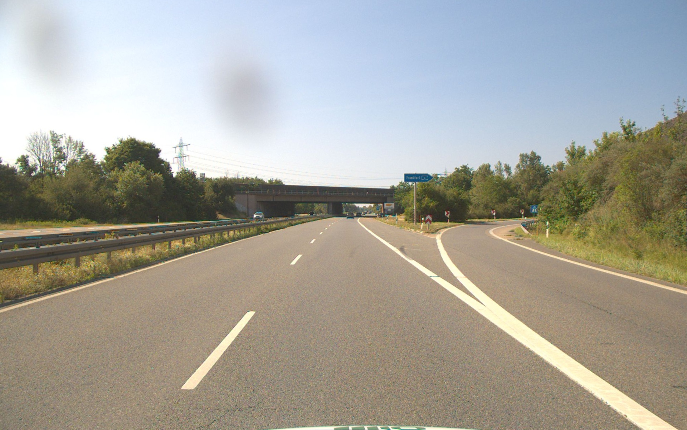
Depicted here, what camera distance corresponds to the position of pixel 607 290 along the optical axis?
11885 mm

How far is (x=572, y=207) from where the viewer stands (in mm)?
40959

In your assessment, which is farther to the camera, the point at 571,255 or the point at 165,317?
the point at 571,255

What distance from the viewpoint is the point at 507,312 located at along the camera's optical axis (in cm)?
907

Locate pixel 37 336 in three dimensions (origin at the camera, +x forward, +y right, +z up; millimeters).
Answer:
(7032, -3793, -1447)

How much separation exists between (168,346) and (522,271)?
11330 millimetres

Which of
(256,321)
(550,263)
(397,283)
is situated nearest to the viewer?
(256,321)

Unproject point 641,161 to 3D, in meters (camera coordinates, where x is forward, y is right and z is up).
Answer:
(26.22, 13.28, 2.14)

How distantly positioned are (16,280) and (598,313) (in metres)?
10.6

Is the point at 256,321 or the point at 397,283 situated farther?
the point at 397,283

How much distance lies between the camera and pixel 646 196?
2634 cm

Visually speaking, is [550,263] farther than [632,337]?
Yes

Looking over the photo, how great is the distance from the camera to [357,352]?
638 centimetres

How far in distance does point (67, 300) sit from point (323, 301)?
4.37m

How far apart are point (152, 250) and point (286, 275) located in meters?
8.00

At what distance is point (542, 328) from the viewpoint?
783 centimetres

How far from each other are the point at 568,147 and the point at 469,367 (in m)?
54.0

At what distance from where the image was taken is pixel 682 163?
21239 millimetres

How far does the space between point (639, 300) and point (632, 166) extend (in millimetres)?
18200

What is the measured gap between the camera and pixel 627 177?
26.9 meters

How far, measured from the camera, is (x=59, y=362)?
19.0 feet

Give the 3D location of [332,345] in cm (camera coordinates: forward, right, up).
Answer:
(668, -19, -148)

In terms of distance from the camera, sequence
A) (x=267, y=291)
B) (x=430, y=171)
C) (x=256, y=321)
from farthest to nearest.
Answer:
1. (x=430, y=171)
2. (x=267, y=291)
3. (x=256, y=321)
